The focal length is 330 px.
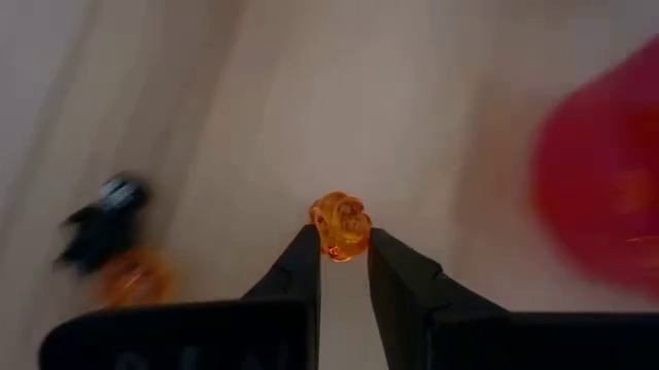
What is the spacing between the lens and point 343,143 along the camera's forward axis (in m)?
0.136

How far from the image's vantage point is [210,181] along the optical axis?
124 mm

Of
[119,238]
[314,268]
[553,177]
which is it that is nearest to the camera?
[314,268]

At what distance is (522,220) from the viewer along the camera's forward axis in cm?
14.9

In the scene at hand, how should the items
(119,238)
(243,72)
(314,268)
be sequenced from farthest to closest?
(243,72) → (119,238) → (314,268)

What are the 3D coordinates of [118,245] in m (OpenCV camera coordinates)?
(-0.071, 0.019, 0.110)

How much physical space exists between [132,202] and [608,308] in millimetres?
208

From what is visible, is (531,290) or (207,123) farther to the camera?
(531,290)

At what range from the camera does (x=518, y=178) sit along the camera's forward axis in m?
0.151

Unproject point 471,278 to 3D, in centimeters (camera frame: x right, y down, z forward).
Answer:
(5.9, 3.8, 14.2)

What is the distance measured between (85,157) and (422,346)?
0.124 m

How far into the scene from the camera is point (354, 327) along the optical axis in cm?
13.0

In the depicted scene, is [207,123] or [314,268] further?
[207,123]

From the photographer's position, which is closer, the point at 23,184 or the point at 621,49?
the point at 23,184

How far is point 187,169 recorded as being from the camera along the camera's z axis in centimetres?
12.3

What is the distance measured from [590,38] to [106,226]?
22.9cm

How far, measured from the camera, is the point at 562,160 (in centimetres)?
15.6

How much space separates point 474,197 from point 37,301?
0.167 meters

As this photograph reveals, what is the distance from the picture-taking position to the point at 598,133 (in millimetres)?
161

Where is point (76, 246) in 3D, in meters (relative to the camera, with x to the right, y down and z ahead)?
(-0.084, 0.019, 0.109)

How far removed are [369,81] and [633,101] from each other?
0.457 feet

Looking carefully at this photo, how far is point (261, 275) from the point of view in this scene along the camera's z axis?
12.5 cm

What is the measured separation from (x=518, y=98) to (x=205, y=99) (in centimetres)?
13.8
